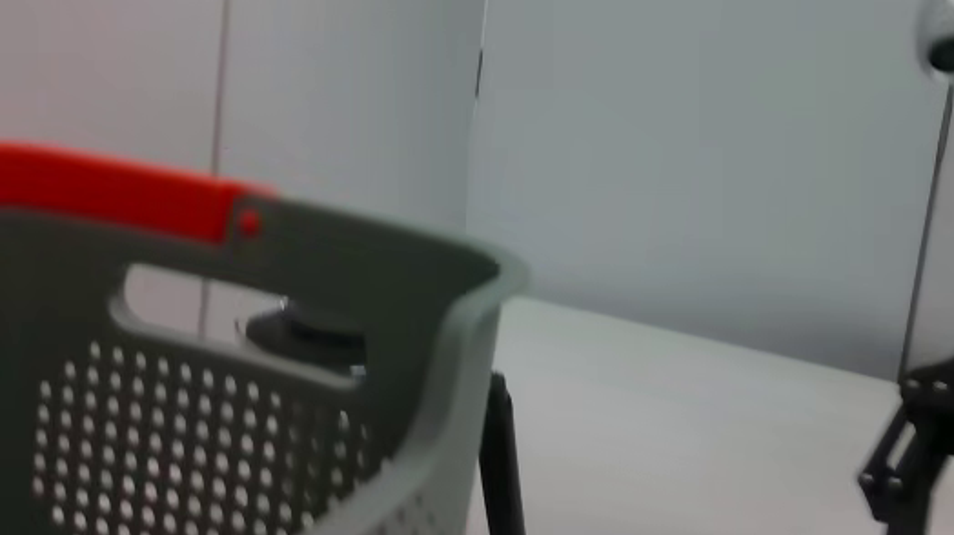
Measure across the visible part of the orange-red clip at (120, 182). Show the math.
Physical size ≈ 2.4 cm
Endpoints: (114, 222), (125, 160)
Size in the image = √((125 - 114)² + (222 - 160)²) = 63 px
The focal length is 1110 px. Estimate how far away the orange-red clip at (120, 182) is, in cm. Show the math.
Depth = focal length × physical size / size in the image = 1110 × 2.4 / 63 = 42.3 cm
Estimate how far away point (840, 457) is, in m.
0.706
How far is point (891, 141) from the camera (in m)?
0.886
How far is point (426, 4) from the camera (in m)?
0.831
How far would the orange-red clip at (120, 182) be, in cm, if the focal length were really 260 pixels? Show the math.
Depth = focal length × physical size / size in the image = 260 × 2.4 / 63 = 9.9 cm
